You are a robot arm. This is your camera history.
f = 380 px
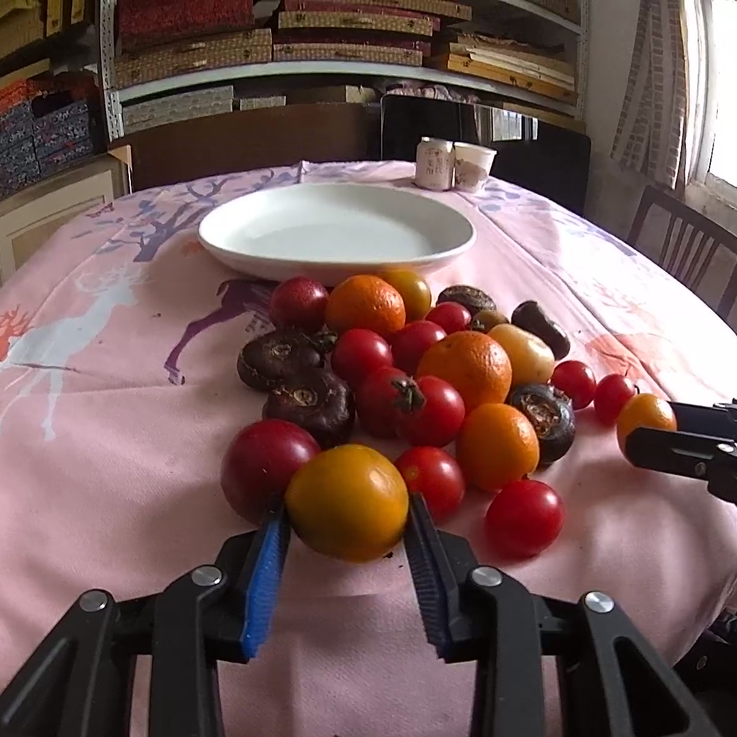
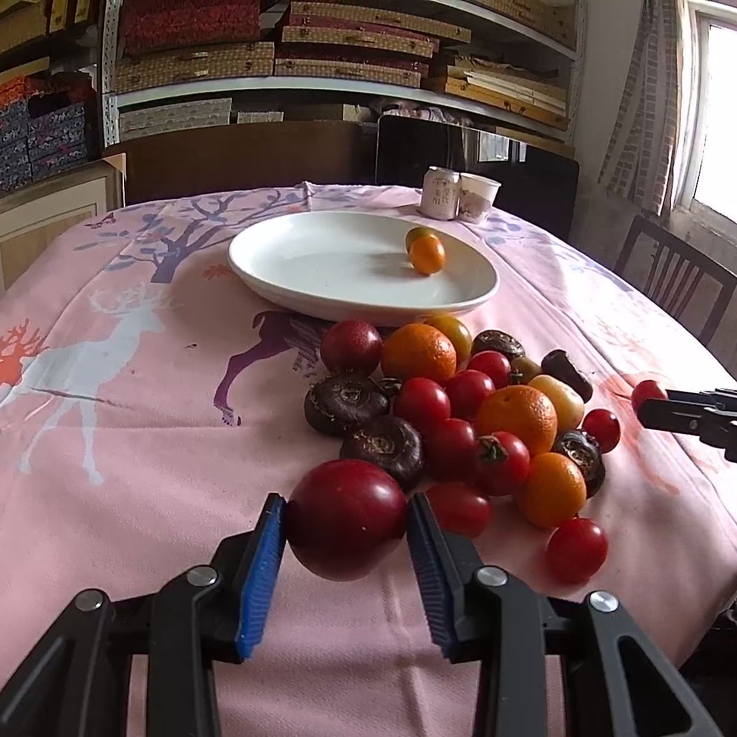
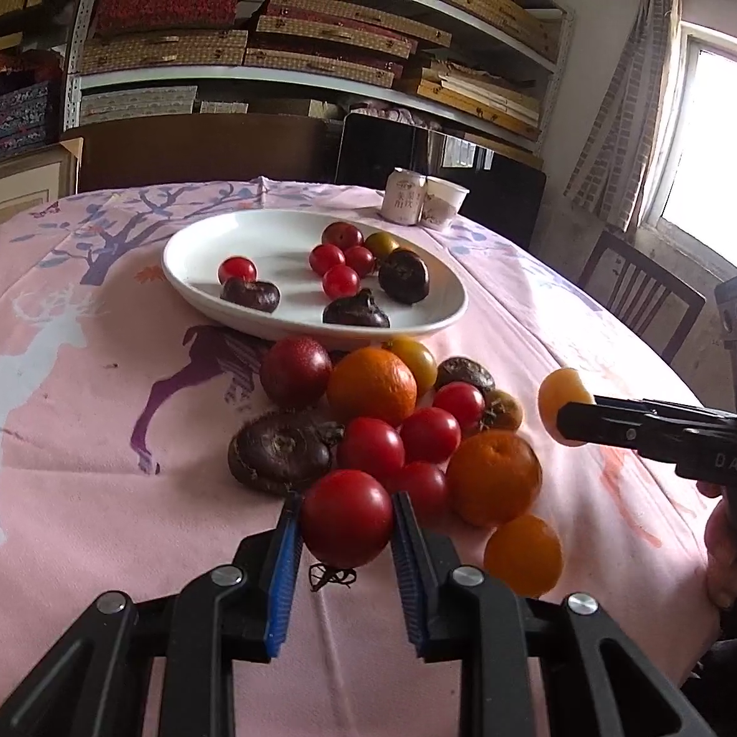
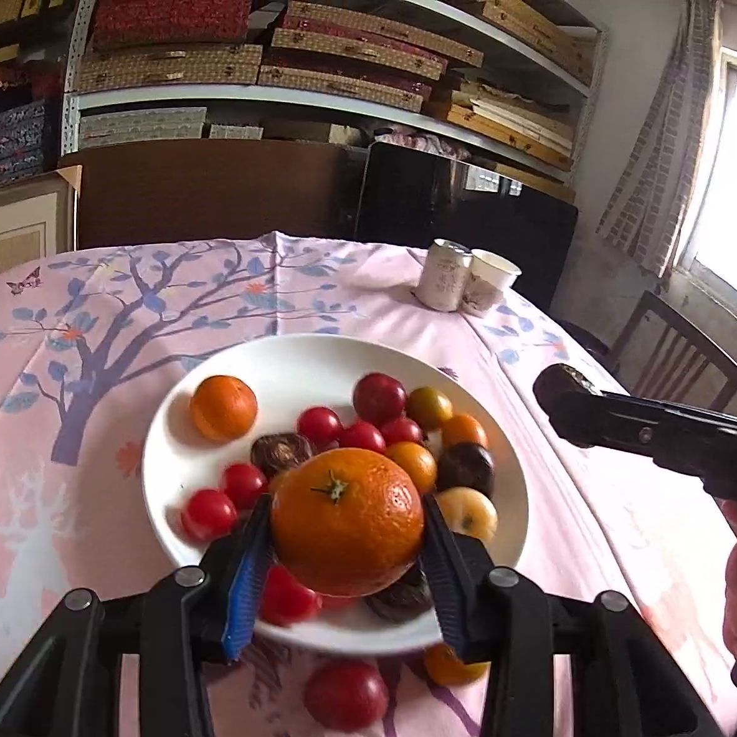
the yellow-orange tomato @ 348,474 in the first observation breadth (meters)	0.04
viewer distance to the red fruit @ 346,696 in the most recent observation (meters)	0.13
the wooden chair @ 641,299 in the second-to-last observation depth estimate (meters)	0.76
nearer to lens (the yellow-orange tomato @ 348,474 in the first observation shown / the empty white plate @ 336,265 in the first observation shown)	yellow-orange tomato
